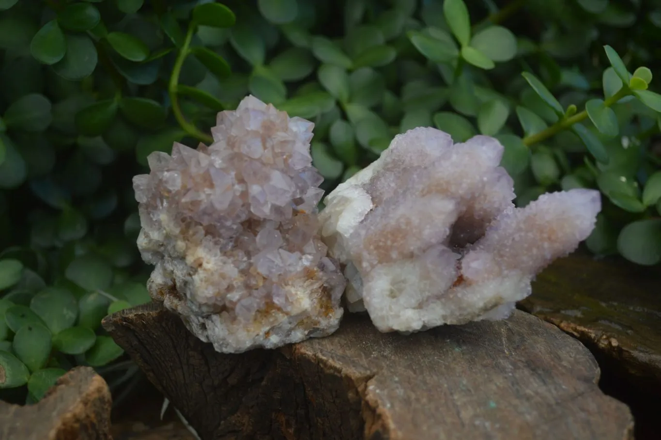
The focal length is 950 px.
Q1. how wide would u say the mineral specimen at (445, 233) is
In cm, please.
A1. 8.0 centimetres.

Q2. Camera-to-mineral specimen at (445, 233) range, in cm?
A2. 27.8 centimetres.

